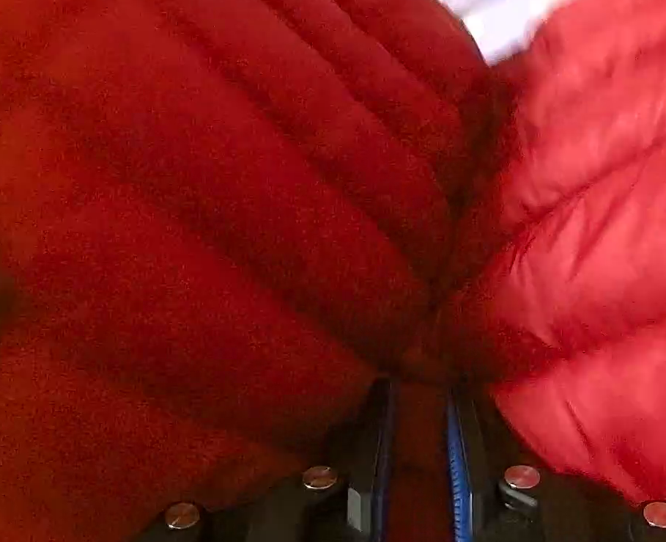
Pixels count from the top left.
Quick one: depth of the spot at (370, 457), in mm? I'd say 83 millimeters.
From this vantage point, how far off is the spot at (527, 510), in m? Estimated at 0.07 meters.
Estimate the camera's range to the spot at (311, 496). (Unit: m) Roughly 0.07 meters.
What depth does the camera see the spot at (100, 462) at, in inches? Looks like 3 inches.
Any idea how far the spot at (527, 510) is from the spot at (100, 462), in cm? Straight line: 7 centimeters.
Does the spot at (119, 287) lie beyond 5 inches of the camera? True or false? false
